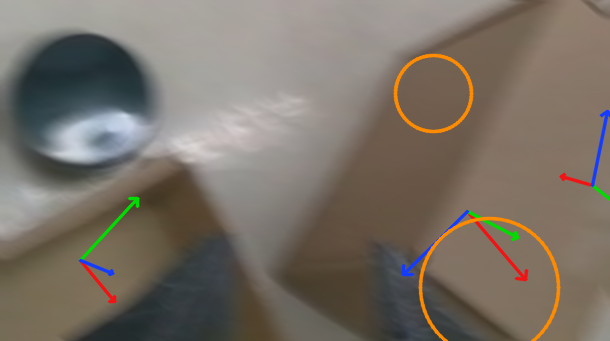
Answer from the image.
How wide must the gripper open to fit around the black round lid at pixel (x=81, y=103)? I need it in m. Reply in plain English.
A grasp on the black round lid at pixel (x=81, y=103) requires a jaw opening of about 0.044 m.
